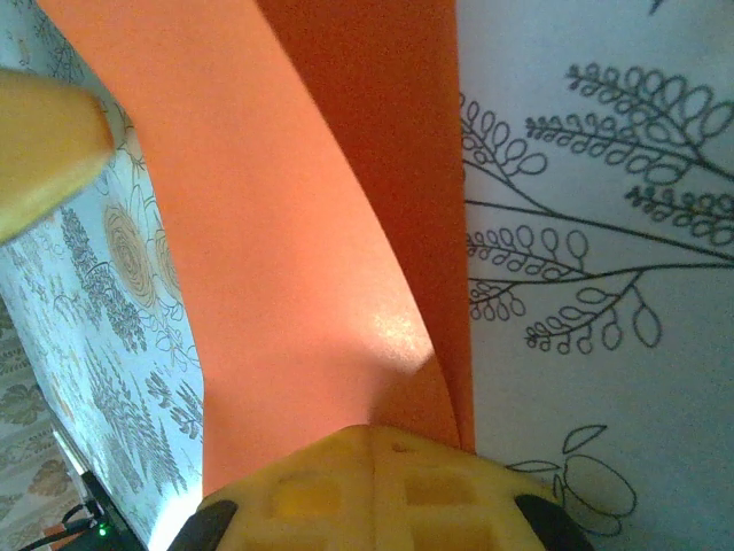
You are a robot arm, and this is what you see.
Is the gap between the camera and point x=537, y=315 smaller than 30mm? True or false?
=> false
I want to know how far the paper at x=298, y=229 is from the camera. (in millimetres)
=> 86
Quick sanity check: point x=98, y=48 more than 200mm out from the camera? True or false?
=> false
